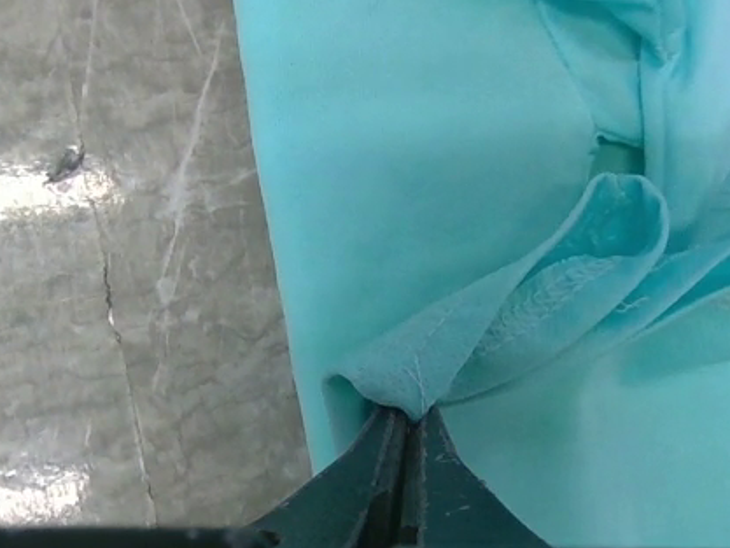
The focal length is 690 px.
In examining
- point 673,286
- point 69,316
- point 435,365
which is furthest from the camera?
point 69,316

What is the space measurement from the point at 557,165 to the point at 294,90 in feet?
0.262

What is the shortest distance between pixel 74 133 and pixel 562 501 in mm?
169

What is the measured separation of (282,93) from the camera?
0.193 m

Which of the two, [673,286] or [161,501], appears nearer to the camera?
[673,286]

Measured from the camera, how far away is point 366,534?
0.076 metres

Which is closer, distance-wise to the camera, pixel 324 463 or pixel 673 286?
pixel 673 286

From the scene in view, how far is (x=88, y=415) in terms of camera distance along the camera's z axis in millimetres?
197

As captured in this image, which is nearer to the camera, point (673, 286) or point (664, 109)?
point (673, 286)

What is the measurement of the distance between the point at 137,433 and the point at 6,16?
4.44 inches

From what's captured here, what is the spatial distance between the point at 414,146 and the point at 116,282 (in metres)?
0.091

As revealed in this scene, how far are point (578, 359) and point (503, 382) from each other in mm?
25

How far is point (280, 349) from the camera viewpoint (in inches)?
8.16

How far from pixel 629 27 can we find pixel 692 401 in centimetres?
11.4

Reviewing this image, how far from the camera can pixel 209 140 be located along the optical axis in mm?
198

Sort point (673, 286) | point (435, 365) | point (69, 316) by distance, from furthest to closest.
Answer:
1. point (69, 316)
2. point (673, 286)
3. point (435, 365)

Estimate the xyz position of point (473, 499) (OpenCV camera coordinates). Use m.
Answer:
(0.014, 0.030, 0.087)

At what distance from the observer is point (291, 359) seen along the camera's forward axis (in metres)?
0.207

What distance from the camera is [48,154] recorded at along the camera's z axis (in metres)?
0.190

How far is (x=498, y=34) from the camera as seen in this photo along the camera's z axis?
0.658ft

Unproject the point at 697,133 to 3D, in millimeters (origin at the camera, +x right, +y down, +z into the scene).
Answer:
(104, -44, 208)

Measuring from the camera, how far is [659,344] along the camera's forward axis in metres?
0.184

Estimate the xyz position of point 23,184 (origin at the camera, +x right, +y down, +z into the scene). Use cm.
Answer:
(-8.8, -2.3, 18.9)
